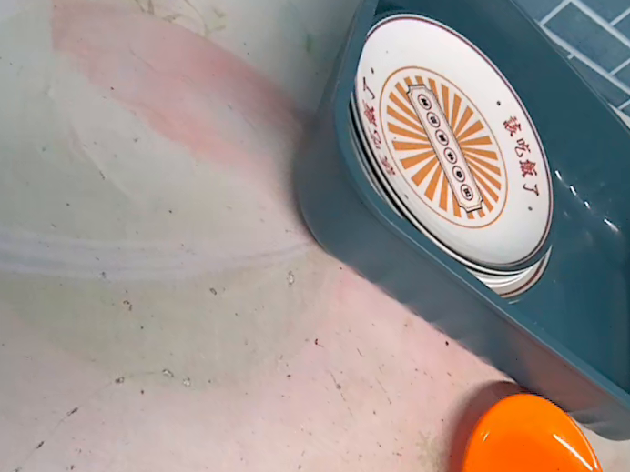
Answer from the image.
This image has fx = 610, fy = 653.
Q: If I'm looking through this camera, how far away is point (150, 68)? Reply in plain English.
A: That's 36 centimeters.
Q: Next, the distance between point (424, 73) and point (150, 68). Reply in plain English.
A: Somewhere around 17 centimeters.
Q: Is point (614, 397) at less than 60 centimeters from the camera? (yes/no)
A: Yes
